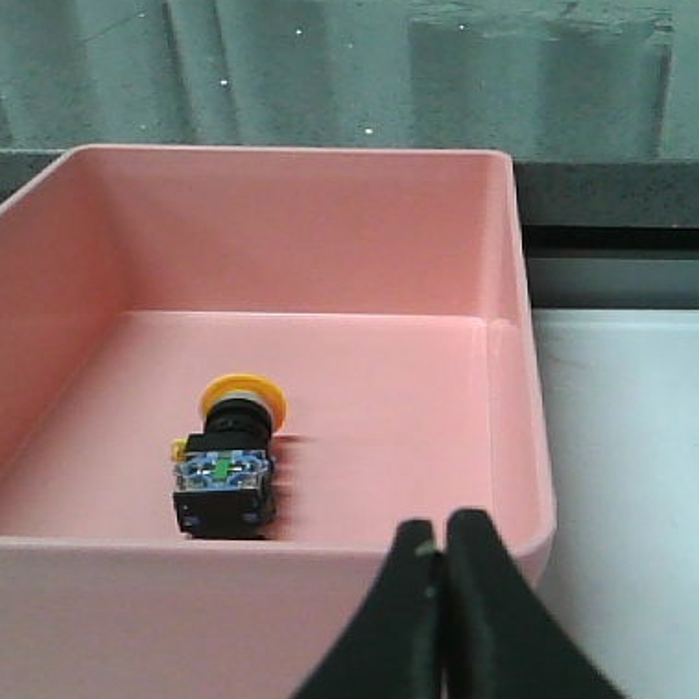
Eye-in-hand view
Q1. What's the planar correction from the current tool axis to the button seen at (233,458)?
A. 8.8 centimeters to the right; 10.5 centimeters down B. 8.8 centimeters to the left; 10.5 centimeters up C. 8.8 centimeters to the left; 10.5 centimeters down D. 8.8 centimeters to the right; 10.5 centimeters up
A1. C. 8.8 centimeters to the left; 10.5 centimeters down

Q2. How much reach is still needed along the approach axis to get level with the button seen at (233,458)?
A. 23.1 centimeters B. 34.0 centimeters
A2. A. 23.1 centimeters

